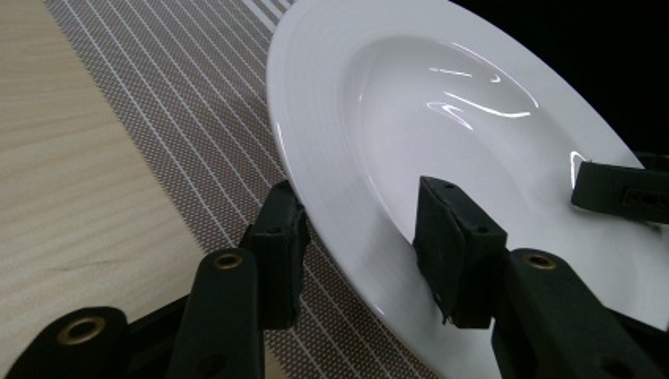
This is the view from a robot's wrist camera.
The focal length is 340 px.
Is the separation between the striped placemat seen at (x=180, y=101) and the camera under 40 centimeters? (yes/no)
Yes.

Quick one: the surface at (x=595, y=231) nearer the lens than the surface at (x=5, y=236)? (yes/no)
No.

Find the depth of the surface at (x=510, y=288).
~6.7 centimeters.

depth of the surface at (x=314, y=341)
~15.4 centimeters.

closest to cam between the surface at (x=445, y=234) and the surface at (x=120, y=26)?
The surface at (x=445, y=234).

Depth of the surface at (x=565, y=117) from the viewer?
~19.6 centimeters.

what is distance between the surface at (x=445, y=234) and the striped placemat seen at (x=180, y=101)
~18.8 centimeters.

